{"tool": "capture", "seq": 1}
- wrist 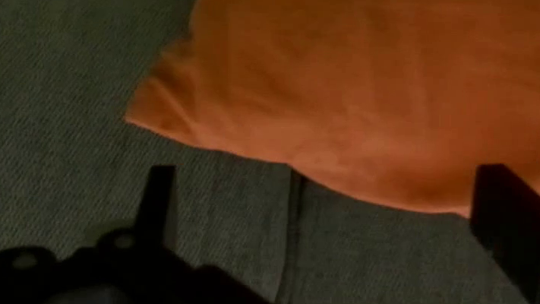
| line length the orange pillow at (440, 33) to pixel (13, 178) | 243 mm |
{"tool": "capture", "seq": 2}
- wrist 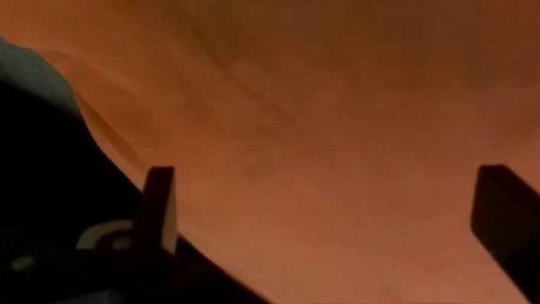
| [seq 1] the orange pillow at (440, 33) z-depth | 234 mm |
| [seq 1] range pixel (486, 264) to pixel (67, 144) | 265 mm |
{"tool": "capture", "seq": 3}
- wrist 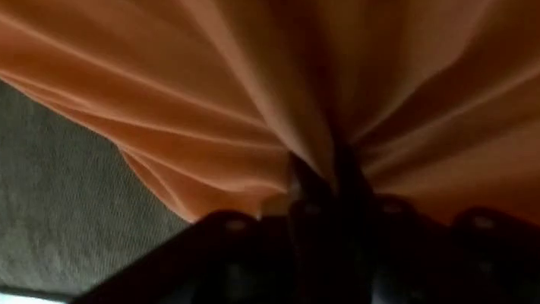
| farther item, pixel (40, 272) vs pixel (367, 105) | pixel (40, 272) |
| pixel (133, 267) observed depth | 105 mm |
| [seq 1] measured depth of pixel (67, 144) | 324 mm |
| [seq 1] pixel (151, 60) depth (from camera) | 345 mm |
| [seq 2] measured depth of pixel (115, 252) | 110 mm |
